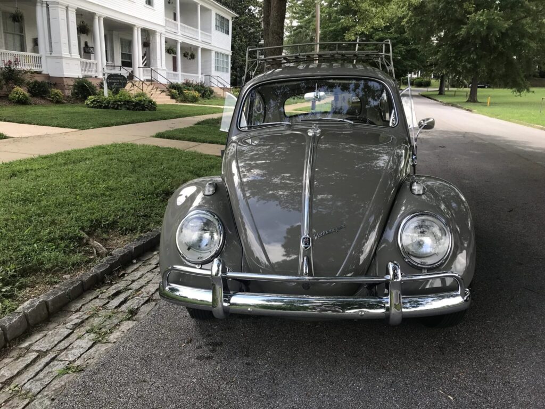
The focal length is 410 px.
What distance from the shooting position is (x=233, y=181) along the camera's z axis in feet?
9.52

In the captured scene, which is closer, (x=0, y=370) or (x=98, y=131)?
(x=0, y=370)

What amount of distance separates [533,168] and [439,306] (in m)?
7.86

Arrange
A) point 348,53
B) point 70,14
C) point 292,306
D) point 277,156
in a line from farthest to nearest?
point 70,14, point 348,53, point 277,156, point 292,306

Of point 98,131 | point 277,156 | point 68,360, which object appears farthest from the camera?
point 98,131

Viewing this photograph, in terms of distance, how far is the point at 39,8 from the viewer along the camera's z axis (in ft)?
55.9

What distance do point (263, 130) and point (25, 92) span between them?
1506 cm

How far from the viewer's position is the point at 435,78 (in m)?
78.1

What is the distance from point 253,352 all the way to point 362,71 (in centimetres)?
275

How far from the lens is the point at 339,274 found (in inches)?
94.6

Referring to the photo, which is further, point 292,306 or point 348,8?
point 348,8

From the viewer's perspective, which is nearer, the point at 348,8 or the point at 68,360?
the point at 68,360

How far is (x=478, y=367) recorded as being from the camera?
2.50 meters

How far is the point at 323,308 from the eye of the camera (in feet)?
7.13

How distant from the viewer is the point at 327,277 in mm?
2279

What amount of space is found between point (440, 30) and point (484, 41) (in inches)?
152

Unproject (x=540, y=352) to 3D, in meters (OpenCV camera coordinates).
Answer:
(1.71, 0.95, 2.63)

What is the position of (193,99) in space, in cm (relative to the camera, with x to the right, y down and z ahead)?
(-453, -600, 2366)

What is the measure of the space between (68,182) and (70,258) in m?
2.18

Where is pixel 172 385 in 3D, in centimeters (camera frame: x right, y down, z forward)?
(-58, 104, 238)

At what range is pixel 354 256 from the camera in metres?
2.44

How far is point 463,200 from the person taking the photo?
9.22 ft

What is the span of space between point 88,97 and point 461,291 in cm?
1630
